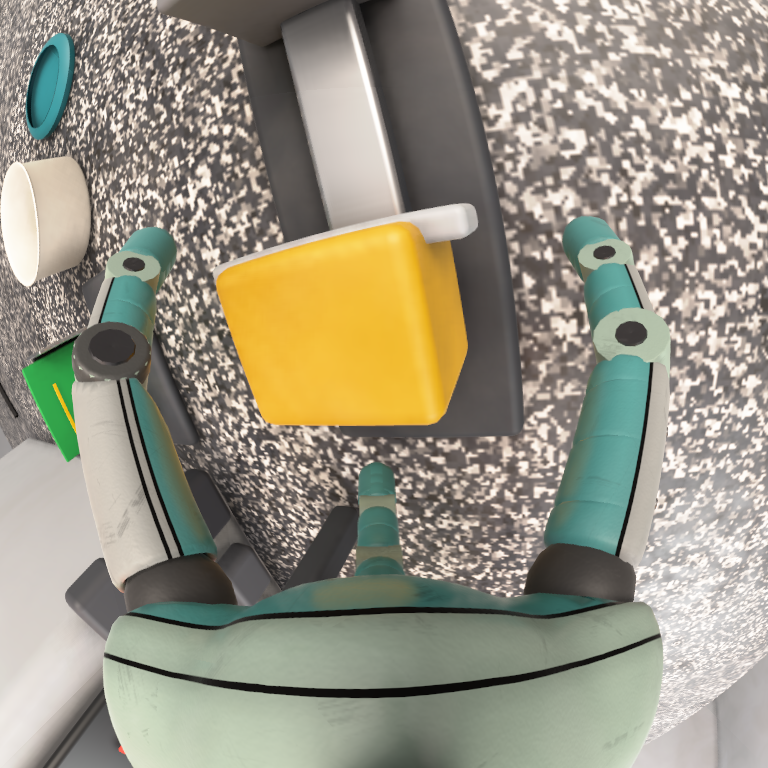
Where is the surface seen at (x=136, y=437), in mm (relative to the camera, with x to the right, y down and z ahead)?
(-42, 9, 55)

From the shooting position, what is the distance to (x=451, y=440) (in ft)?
0.720

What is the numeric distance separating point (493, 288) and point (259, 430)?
0.649 ft

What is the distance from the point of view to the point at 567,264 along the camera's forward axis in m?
0.154

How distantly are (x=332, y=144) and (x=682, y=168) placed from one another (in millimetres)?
156

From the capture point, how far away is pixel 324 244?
9.7cm

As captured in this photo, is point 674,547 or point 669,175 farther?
point 674,547

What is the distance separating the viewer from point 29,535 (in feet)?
0.854

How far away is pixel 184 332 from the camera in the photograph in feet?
0.834

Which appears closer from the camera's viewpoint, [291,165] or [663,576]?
[291,165]

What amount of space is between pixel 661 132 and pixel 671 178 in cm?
2.2

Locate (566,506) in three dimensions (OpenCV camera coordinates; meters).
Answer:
(0.030, 0.020, 0.054)

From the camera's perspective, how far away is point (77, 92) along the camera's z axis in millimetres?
182

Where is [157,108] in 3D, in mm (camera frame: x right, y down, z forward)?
(-153, -186, 175)

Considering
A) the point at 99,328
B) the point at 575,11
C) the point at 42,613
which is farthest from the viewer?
the point at 42,613

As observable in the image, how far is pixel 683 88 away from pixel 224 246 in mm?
264

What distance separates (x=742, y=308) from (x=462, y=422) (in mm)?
165

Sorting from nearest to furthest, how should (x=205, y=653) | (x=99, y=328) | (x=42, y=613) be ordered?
(x=205, y=653)
(x=99, y=328)
(x=42, y=613)

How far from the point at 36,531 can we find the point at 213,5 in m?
0.476

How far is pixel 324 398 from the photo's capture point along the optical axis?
0.118 m

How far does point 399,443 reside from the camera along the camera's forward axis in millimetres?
233

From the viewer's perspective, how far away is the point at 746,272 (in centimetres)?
11.8

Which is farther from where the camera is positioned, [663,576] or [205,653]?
[663,576]
